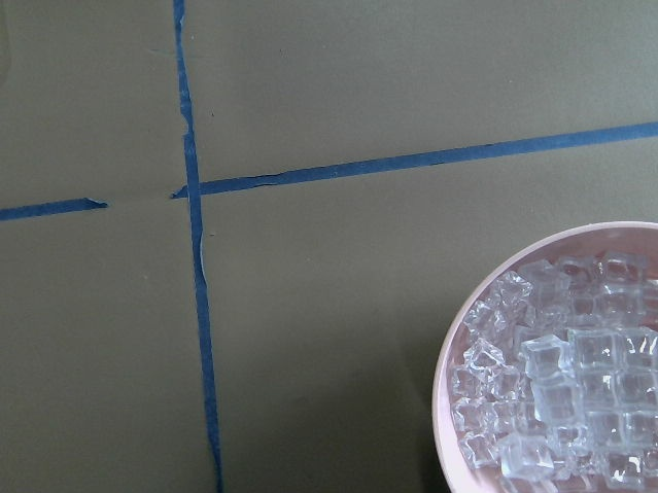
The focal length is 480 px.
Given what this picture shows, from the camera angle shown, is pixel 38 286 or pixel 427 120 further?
pixel 38 286

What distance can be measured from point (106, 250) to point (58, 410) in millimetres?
137

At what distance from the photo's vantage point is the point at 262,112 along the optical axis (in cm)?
37.9

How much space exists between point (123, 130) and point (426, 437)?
0.342 meters

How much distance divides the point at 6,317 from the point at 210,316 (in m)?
0.177

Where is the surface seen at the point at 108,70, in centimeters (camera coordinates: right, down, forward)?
(-18.3, -14.7, 39.6)

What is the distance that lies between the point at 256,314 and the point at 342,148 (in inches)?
5.73

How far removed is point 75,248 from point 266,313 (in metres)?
0.169

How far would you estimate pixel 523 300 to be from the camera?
0.297 metres

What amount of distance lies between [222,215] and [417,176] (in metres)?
0.156

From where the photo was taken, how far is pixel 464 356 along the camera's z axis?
304 mm

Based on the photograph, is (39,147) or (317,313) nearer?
(317,313)

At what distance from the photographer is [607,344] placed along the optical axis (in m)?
0.291

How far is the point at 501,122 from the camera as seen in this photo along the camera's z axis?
1.170 feet

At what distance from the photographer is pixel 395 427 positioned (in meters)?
0.357

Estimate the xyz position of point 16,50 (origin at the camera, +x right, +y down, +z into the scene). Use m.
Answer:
(-0.268, -0.168, 0.407)

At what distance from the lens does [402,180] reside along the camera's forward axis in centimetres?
36.3

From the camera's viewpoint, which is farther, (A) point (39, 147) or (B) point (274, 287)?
(A) point (39, 147)

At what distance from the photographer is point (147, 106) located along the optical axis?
1.281ft

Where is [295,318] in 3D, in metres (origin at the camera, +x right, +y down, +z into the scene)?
(-0.026, 0.056, 0.369)

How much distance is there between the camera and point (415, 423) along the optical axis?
1.165 feet
